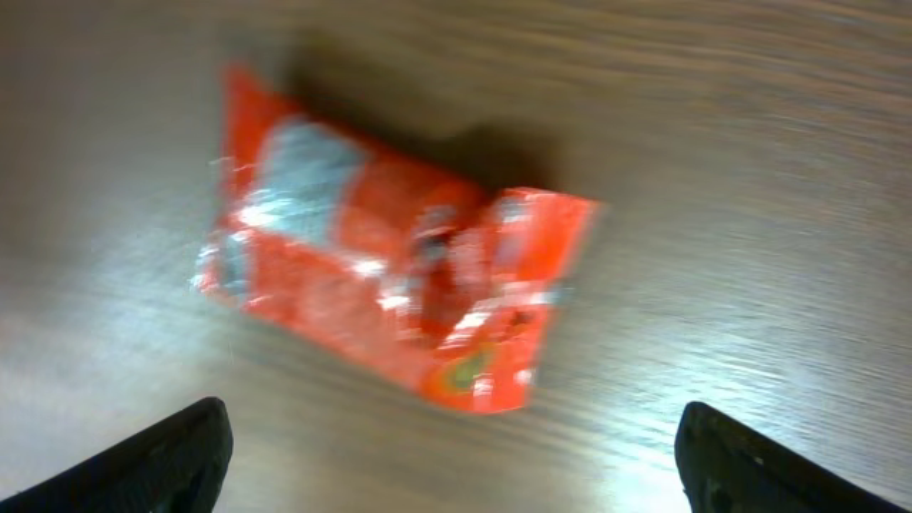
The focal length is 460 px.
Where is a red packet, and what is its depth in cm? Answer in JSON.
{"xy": [365, 251], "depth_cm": 16.1}
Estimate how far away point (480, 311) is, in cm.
16.3
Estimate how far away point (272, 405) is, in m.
0.257
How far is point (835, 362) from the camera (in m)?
0.191
